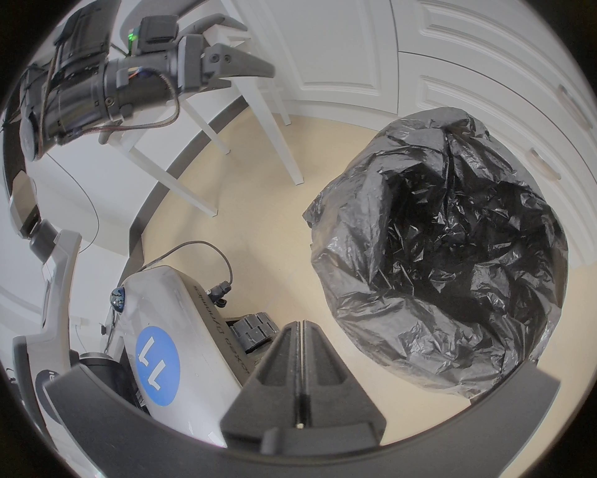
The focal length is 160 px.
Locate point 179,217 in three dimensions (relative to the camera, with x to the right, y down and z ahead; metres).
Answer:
(-0.561, -0.102, 0.649)

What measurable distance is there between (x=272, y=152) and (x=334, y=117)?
0.885ft

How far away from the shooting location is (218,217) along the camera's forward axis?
0.540 m

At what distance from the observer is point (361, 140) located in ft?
1.465

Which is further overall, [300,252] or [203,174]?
[203,174]

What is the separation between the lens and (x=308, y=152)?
0.503 m

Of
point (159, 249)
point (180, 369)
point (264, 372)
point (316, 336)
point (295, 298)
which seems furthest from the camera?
point (159, 249)

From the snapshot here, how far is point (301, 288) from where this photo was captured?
35.3 cm

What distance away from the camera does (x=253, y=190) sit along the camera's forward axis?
1.720ft

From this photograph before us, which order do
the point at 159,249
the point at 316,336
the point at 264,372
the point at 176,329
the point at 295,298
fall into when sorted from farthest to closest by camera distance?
1. the point at 159,249
2. the point at 295,298
3. the point at 176,329
4. the point at 316,336
5. the point at 264,372

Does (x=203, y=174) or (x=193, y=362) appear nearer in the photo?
(x=193, y=362)

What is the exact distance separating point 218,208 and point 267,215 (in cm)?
23.2

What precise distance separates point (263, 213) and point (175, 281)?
31.6cm

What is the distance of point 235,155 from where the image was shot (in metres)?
0.659

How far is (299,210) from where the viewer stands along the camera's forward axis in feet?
1.416

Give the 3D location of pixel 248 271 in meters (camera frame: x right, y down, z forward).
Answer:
(-0.134, 0.085, 0.417)

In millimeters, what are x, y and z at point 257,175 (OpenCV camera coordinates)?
(-146, -227, 545)

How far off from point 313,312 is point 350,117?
608 mm

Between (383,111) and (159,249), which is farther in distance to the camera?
(159,249)

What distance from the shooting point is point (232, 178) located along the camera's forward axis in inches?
23.55

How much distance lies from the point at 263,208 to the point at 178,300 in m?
0.355

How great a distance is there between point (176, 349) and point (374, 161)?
257mm

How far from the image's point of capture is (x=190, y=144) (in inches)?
30.31
